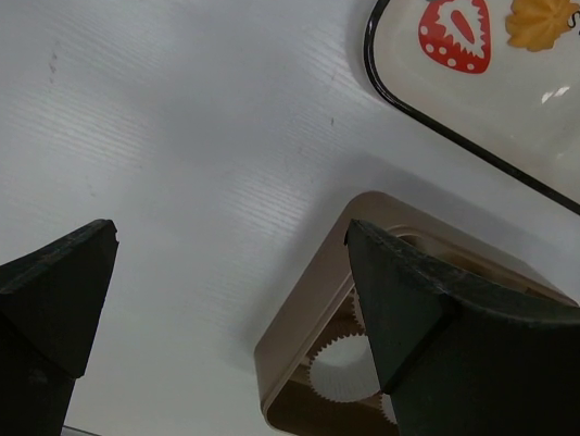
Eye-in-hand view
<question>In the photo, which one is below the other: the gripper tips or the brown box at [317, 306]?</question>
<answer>the brown box at [317, 306]</answer>
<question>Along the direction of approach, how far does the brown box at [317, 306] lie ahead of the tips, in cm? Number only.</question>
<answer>3.7</answer>
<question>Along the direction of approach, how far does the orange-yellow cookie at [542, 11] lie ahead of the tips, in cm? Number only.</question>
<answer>16.9</answer>
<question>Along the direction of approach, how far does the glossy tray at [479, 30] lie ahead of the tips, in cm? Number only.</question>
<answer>16.3</answer>
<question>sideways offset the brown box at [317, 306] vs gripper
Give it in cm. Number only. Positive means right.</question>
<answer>5.5</answer>
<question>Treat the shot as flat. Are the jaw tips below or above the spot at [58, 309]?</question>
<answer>above</answer>
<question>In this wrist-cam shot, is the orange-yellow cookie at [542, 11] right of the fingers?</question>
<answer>yes</answer>
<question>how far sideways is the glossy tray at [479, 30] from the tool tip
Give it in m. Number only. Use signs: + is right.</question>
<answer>0.155</answer>
